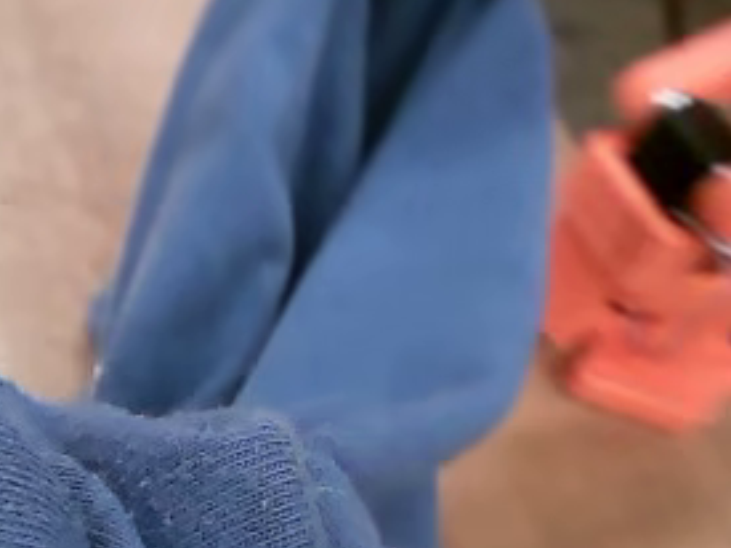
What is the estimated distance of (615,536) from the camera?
404 mm

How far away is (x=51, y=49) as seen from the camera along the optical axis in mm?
440

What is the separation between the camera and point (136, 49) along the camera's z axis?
1.521 ft

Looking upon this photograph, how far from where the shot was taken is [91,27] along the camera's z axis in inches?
18.14

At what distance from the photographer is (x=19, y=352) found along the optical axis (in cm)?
33.6

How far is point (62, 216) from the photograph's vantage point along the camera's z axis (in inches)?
15.01

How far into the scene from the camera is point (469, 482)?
0.394 m

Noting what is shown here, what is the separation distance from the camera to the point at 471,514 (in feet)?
1.262

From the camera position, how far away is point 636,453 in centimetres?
43.4
